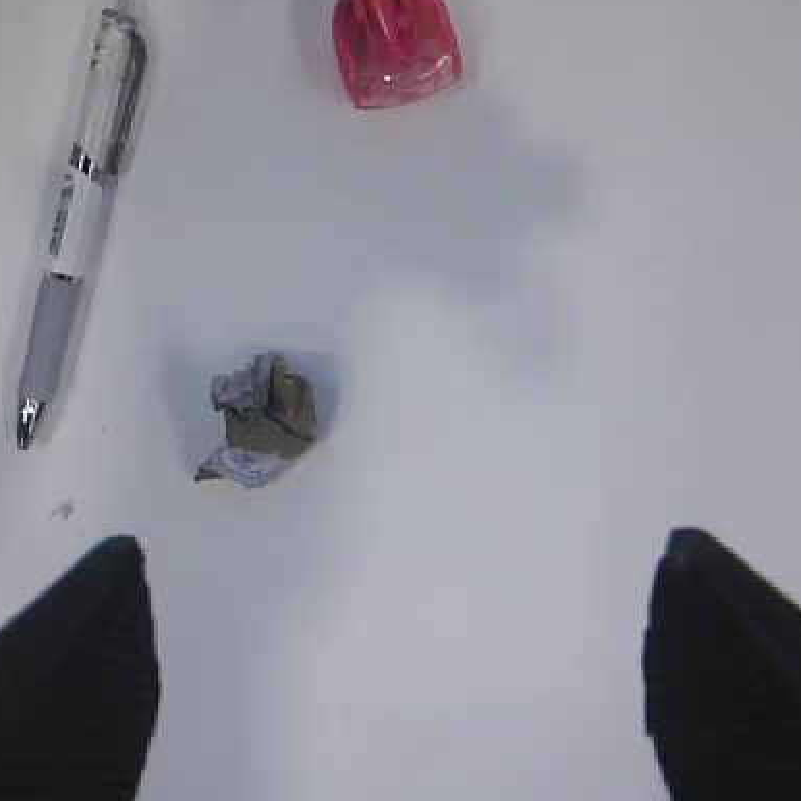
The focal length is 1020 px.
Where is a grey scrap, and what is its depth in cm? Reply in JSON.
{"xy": [264, 399], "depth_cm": 30.4}
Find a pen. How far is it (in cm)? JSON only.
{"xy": [117, 71], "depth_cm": 31.9}
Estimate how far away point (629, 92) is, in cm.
32.8
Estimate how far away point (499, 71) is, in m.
0.328
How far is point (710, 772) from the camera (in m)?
0.101
